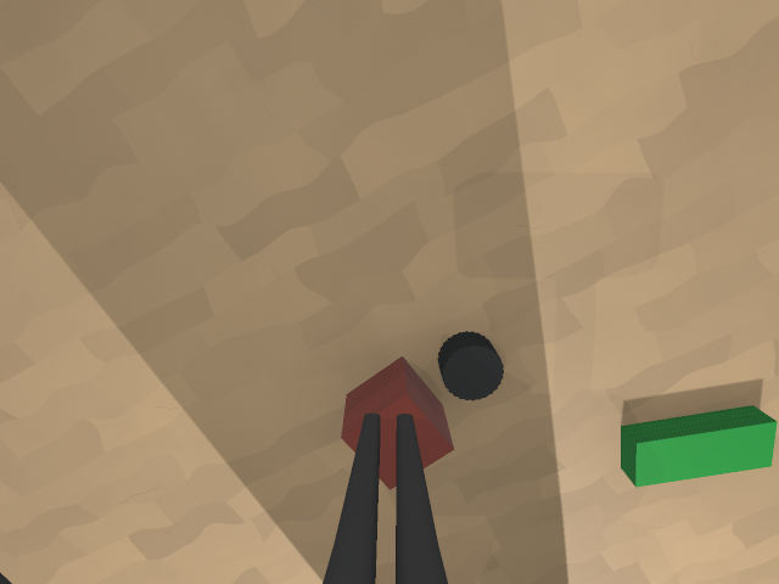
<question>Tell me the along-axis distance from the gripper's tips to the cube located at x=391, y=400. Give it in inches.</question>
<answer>Still 2 in.</answer>
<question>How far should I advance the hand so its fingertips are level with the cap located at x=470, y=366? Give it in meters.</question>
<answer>0.07 m ahead.</answer>
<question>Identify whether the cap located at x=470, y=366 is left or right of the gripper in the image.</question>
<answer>I'd say right.</answer>
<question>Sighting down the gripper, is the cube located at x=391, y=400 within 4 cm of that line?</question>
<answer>No.</answer>
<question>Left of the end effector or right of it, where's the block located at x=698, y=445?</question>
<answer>The answer is right.</answer>
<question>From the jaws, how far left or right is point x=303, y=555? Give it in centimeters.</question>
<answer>Should be 5 cm to the left.</answer>
